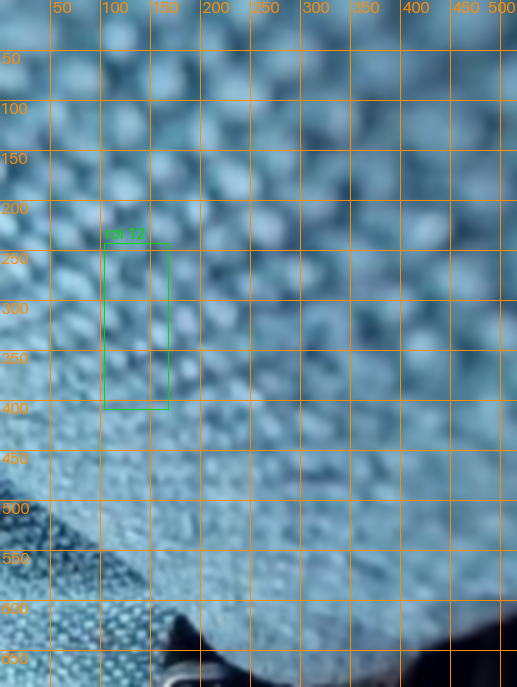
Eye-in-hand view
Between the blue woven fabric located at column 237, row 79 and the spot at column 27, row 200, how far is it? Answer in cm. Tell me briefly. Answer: Straight line: 2.0 centimetres.
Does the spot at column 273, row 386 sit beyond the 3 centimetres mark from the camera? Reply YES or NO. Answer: YES.
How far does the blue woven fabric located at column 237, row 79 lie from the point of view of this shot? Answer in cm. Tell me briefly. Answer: Estimated at 4.9 centimetres.
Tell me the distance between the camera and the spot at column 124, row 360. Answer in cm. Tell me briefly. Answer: 6.7 centimetres, roughly.
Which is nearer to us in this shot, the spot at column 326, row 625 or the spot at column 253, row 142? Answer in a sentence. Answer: That would be the spot at column 253, row 142.
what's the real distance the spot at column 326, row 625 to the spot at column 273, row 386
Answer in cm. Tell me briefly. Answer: Roughly 3.2 centimetres.
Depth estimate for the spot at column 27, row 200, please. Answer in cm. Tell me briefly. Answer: 6.0 centimetres.
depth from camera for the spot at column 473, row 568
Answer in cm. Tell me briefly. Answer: 6.3 centimetres, roughly.
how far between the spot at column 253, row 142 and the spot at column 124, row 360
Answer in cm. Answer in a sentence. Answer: I'd say 2.4 centimetres.
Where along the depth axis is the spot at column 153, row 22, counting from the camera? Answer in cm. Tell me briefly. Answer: 4.9 centimetres from the camera.
